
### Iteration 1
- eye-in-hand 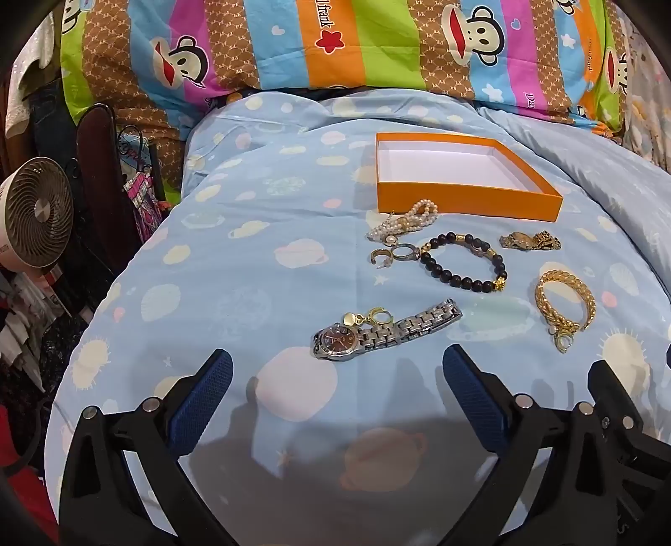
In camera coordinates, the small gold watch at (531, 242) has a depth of 18.0 cm.
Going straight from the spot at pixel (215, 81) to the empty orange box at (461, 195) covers 65.7 cm.
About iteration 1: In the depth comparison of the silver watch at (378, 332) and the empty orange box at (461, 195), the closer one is the silver watch.

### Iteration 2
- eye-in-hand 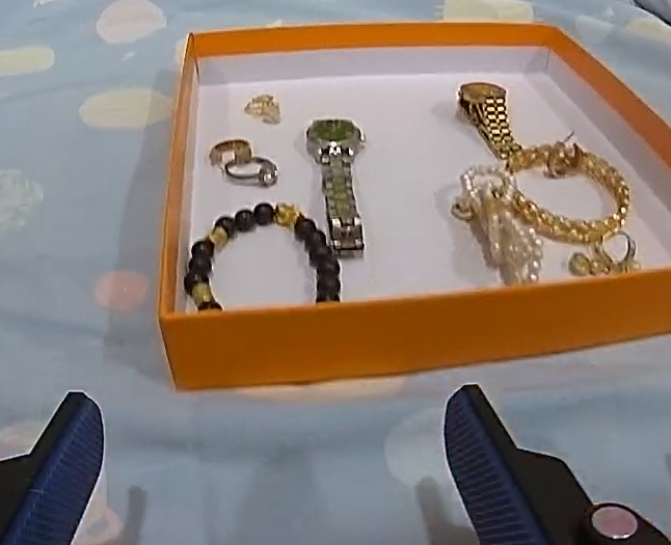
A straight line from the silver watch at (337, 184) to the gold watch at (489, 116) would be 8.8 cm long.
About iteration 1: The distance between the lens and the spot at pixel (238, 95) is 52.9 cm.
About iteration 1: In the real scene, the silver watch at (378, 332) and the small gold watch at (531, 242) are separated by 16.4 cm, point to point.
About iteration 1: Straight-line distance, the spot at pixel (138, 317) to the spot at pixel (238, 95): 61.8 cm.
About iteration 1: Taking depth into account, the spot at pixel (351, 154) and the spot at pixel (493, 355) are 34.6 cm apart.
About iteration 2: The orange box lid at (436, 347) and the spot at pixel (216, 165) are 13.5 cm apart.
